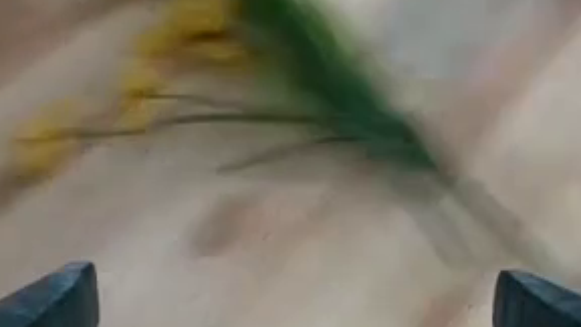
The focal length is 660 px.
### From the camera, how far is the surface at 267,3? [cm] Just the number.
30.7

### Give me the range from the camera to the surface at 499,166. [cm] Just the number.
38.3

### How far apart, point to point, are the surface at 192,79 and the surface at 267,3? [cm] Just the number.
5.1

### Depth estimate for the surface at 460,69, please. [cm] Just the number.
40.0

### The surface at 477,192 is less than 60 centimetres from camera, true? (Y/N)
Y

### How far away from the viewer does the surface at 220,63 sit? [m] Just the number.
0.318

